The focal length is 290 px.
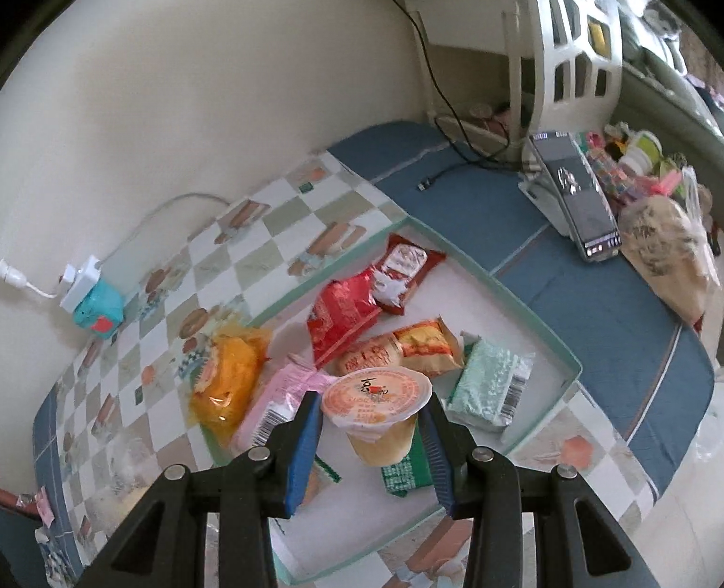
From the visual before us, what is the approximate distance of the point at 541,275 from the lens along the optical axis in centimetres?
26.0

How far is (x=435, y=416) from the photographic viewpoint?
0.090 metres

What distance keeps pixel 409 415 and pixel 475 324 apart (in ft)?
0.568

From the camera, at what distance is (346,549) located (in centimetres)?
16.2

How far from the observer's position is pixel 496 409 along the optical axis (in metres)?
0.180

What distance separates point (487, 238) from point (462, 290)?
80 millimetres

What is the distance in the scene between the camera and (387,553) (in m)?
0.156

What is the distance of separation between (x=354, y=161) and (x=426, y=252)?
0.256 m

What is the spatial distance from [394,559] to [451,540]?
4.8cm

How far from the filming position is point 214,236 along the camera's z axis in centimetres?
42.1

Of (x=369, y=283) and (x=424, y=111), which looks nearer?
(x=369, y=283)

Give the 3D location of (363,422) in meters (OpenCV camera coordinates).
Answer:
(0.001, 0.044, 0.094)

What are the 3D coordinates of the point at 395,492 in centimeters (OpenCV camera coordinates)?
(2.3, 13.5, 16.5)

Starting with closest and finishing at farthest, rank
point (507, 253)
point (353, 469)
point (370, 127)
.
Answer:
1. point (353, 469)
2. point (507, 253)
3. point (370, 127)

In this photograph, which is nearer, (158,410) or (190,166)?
(158,410)

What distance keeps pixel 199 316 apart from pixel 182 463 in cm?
18.7

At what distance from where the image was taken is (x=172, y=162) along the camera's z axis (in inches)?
14.16

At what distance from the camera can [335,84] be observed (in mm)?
420

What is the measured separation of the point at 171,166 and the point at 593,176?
59.3 centimetres

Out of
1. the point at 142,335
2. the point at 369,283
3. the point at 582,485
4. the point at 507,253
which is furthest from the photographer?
the point at 142,335

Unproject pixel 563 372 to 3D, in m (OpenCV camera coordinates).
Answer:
(0.171, 0.062, 0.196)

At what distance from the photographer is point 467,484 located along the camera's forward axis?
2.35 inches
